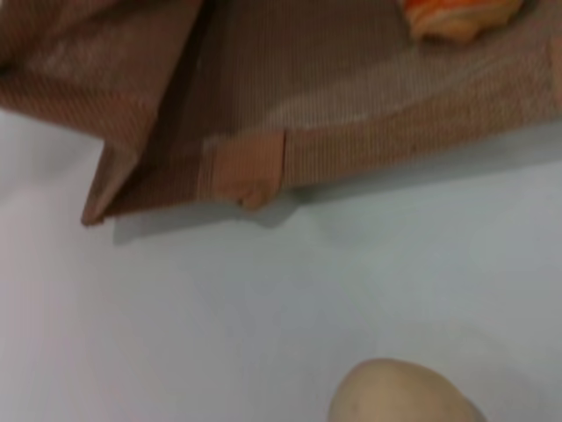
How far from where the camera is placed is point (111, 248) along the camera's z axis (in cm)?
32.7

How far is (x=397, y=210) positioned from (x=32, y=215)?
9.79 inches

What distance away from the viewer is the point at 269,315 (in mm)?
269

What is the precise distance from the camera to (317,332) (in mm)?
255

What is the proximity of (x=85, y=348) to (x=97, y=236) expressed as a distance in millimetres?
69

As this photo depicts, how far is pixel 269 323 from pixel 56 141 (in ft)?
0.732

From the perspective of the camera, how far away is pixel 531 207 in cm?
24.0

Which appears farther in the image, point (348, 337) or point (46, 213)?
point (46, 213)

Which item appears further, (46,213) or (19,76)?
(46,213)

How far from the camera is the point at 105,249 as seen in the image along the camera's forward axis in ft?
1.077

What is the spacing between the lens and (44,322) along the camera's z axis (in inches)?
12.80

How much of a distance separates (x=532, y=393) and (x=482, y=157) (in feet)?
0.353

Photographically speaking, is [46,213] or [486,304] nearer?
[486,304]

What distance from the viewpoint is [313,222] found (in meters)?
0.279

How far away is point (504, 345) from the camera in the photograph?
222 mm

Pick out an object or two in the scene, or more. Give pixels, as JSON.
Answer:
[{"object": "pastry", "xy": [399, 396]}]

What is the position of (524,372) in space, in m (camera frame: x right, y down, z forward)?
(0.095, 0.064, 0.215)

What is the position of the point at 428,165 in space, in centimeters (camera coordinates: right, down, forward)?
(7.1, -2.3, 26.6)
